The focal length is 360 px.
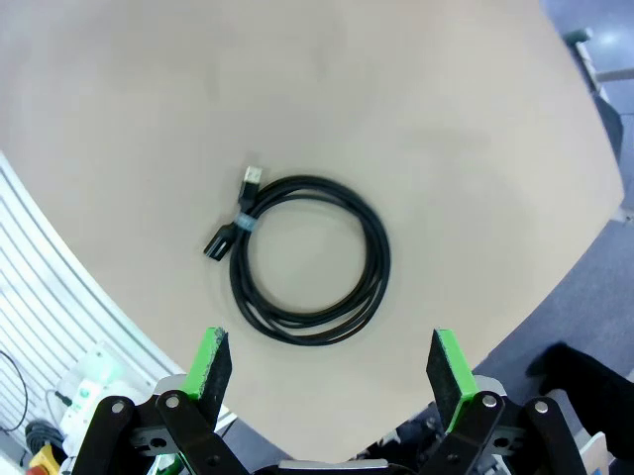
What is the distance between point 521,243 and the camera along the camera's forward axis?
373 mm

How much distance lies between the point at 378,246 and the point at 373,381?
159 millimetres

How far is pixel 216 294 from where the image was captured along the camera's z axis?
326mm

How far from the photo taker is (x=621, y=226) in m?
1.519

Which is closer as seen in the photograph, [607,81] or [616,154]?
[616,154]

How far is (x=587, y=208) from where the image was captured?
383 mm

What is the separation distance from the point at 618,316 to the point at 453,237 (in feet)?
7.371

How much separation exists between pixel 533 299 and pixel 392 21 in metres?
0.363

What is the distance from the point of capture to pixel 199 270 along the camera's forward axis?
0.319m

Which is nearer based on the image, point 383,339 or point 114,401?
point 114,401

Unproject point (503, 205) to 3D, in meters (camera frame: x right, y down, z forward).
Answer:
(0.203, -0.044, 0.357)

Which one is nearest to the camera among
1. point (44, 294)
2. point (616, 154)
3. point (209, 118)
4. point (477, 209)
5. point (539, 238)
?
point (209, 118)

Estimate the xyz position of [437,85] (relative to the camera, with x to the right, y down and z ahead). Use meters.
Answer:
(0.117, -0.158, 0.317)

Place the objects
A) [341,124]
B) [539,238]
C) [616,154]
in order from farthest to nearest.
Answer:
[616,154]
[539,238]
[341,124]

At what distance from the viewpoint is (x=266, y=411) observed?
36.6 cm

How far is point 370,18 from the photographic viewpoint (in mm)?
292

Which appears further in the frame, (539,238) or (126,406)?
(539,238)

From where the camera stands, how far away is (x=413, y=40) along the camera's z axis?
30.3 cm

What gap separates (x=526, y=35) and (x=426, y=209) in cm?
25.3

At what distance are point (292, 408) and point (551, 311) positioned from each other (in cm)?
168.4

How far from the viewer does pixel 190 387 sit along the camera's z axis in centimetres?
9.8

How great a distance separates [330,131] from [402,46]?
0.115m

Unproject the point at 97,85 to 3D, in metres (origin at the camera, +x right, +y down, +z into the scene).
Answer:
(-0.204, -0.148, 0.264)
